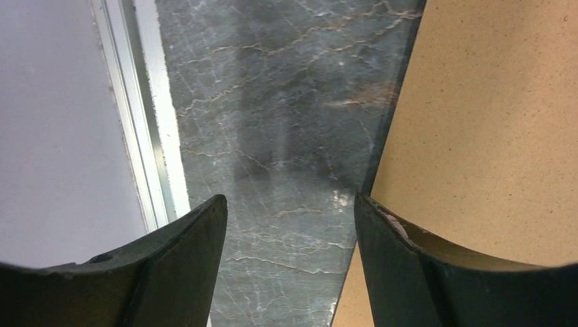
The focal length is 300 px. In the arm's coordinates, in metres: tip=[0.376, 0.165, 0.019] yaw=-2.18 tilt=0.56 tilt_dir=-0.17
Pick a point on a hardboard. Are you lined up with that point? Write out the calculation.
Hardboard: pixel (476, 178)
Where the gripper would land: (294, 192)
Offset right in the image ≈ 0.085 m
Offset up in the image ≈ 0.017 m
Image right, in the arm's axes = (cos(yaw), sin(yaw)) = (cos(-2.18), sin(-2.18)) = (-0.572, -0.820)
Image up, in the arm's axes = (-sin(yaw), cos(yaw)) = (0.820, -0.572)
Move = offset right * image right + offset up * image up = 0.085 * (-0.572, -0.820) + 0.017 * (0.820, -0.572) = (-0.035, -0.079) m
Target = tip + move = (0.376, 0.165) + (-0.035, -0.079) = (0.341, 0.086) m
Distance to move = sqrt((-0.035)^2 + (-0.079)^2) = 0.086 m
Lined up (within 0.02 m)? 0.086 >= 0.02, so no
